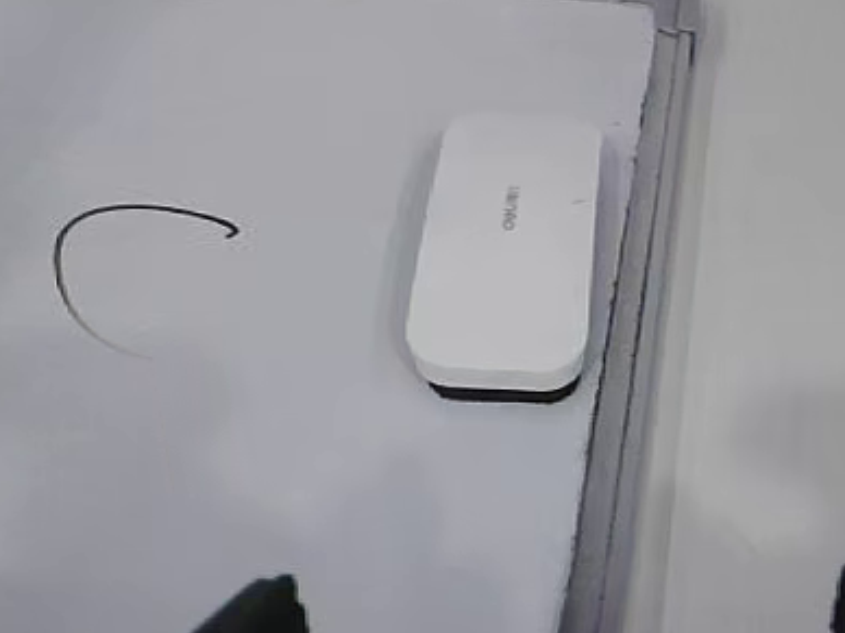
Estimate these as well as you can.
Looking at a transparency of this image from the side where it reads correctly, is the thin black curve seen at x=127, y=207 to the left or right? left
Suppose the picture is rotated 270 degrees counterclockwise. Is the thin black curve seen at x=127, y=207 then in the bottom or top half? top
